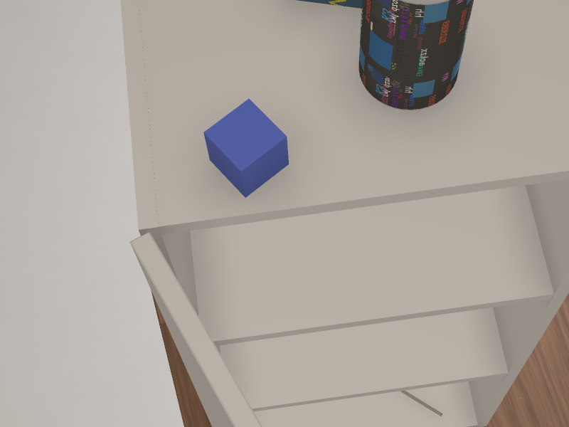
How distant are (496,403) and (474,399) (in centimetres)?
9.7

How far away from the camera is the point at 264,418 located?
51.54 inches

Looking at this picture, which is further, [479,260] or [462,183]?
[479,260]

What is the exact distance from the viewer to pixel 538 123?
0.657 metres

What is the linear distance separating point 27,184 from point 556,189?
1559 millimetres

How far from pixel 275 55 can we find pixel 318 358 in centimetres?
48.6

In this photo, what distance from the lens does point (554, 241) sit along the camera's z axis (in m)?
0.838

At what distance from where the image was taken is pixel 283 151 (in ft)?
2.072

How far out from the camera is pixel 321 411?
1.310m

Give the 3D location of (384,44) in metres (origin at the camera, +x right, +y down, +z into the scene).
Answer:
(0.060, -0.101, 0.605)

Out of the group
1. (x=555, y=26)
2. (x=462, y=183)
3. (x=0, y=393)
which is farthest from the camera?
(x=0, y=393)

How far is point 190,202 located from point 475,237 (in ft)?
1.094

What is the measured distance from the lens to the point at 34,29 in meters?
2.337

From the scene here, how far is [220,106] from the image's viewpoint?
2.204ft

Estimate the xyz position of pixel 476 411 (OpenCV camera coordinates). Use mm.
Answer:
(245, 253, 1294)

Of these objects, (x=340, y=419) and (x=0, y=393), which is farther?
(x=0, y=393)

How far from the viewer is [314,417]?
1.308 metres
